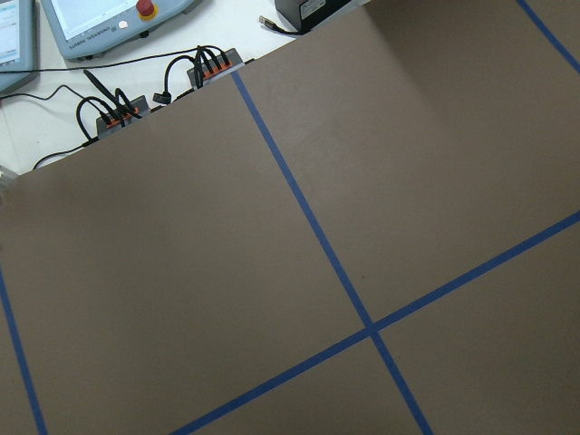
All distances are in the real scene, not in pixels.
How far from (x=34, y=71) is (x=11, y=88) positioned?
5.5 centimetres

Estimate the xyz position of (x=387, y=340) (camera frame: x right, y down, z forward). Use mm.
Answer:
(109, 141, 475)

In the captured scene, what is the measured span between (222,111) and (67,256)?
0.927 ft

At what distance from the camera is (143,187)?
0.567 meters

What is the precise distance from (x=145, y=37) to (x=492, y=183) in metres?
0.636

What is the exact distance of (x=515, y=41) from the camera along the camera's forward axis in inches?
22.31

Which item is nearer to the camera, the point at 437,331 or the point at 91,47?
the point at 437,331

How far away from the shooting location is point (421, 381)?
45.9 cm

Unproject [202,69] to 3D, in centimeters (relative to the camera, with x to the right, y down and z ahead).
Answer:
(-14.6, -24.3, 69.3)

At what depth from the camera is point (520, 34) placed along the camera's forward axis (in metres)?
0.568

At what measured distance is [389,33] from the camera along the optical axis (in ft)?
1.942

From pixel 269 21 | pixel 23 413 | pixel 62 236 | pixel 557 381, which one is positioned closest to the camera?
pixel 557 381

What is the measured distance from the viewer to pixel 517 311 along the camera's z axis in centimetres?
46.9

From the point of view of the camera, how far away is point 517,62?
557 mm

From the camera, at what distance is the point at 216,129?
0.580 metres

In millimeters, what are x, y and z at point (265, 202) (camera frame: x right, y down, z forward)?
(-32, -18, 541)

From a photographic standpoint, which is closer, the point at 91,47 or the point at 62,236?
the point at 62,236

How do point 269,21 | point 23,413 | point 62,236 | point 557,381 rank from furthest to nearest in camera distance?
point 269,21 > point 62,236 > point 23,413 > point 557,381

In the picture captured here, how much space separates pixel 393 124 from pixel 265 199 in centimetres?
19.5

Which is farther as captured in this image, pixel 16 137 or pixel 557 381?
pixel 16 137

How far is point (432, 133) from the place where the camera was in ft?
1.777

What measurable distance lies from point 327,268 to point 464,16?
1.328 feet

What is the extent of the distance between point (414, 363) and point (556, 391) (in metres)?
0.148
